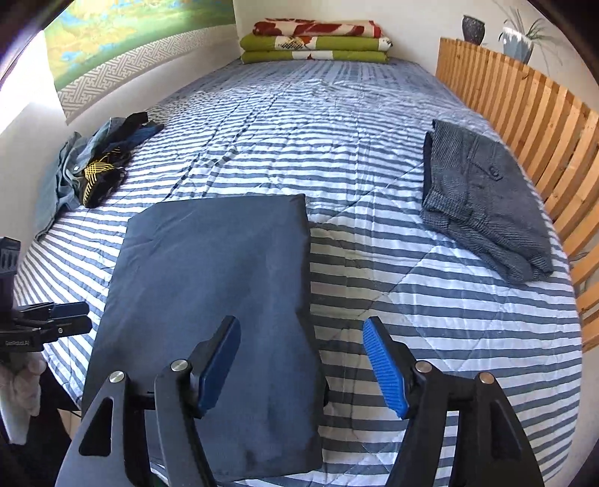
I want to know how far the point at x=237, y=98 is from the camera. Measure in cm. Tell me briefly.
The camera is separated from the point at x=237, y=98 by 53.6 cm.

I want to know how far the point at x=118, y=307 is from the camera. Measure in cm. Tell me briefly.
The camera is separated from the point at x=118, y=307 by 19.0 cm.

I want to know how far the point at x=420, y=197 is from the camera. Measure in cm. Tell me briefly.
The camera is separated from the point at x=420, y=197 by 26.4 cm.

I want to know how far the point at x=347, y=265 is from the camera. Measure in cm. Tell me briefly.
The camera is separated from the point at x=347, y=265 by 22.4 cm.

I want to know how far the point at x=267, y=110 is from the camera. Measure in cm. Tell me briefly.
The camera is separated from the point at x=267, y=110 by 45.4 cm.

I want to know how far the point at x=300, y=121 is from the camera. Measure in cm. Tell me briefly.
The camera is separated from the point at x=300, y=121 by 40.1 cm.

